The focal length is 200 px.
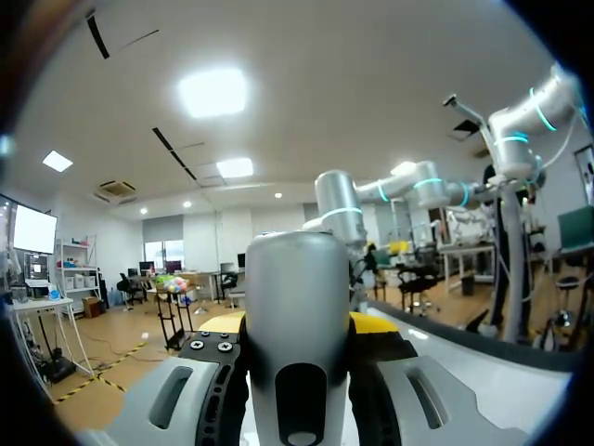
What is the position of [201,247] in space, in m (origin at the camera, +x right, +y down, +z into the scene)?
(-2.761, 0.492, 4.936)

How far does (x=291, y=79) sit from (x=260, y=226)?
4.148 m

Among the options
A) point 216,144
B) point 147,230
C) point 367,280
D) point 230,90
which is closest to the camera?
point 367,280

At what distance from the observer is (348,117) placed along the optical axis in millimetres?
2225

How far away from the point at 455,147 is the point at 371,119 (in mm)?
2176

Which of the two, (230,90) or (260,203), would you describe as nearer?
(230,90)

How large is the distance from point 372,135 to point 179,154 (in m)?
2.971

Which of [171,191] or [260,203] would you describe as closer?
[171,191]

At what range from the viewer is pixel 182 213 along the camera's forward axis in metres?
4.963

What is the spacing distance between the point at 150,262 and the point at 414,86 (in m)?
7.119

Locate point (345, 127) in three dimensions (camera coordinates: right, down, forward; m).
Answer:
(0.621, -1.442, 2.466)

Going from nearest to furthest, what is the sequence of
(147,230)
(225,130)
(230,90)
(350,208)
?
(350,208) → (230,90) → (225,130) → (147,230)

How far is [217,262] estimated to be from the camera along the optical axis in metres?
4.965

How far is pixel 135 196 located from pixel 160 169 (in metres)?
1.625

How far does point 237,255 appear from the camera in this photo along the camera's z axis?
16.648 ft

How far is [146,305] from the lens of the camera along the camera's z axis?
3.598 meters

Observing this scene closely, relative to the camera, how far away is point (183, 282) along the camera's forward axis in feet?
6.173

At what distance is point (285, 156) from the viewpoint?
10.374ft

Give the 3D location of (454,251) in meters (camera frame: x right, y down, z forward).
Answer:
(2.502, 0.352, 2.503)

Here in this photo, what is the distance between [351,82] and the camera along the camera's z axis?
1585mm

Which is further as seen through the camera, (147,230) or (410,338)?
(147,230)

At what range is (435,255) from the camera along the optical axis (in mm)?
3118

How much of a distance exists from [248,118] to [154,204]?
3.571 metres
